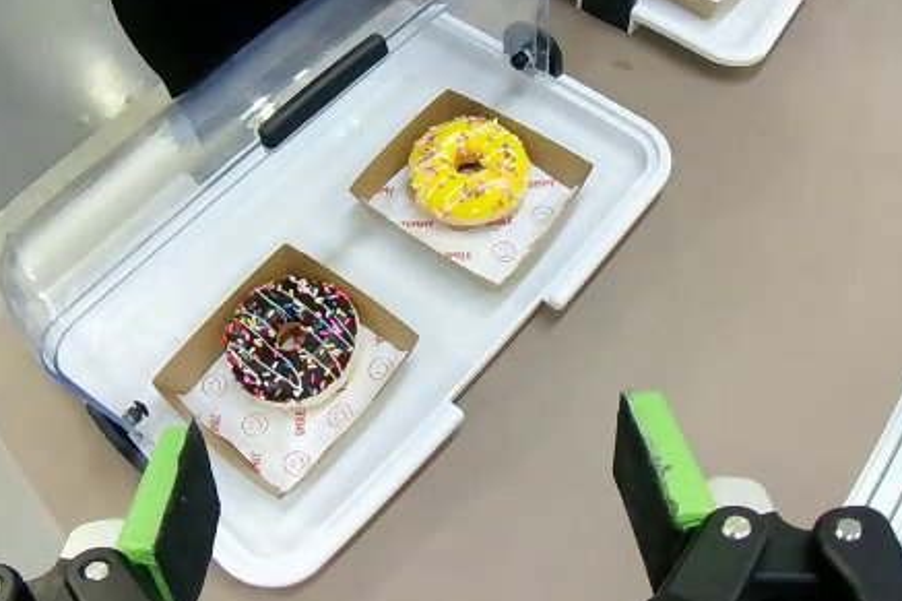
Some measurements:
### When a scanner sweeps this picture from top to bottom, does it reach the yellow donut at [465, 166] earlier than the sprinkled chocolate donut at [292, 335]?
Yes

### To separate the yellow donut at [465, 166] from the sprinkled chocolate donut at [292, 335] by inserting the gripper between them, on which side of the sprinkled chocolate donut at [292, 335] does it enter in the image, left or right?
Right

### Is the sprinkled chocolate donut at [292, 335]'s center x pixel coordinate greater than the yellow donut at [465, 166]'s?
No

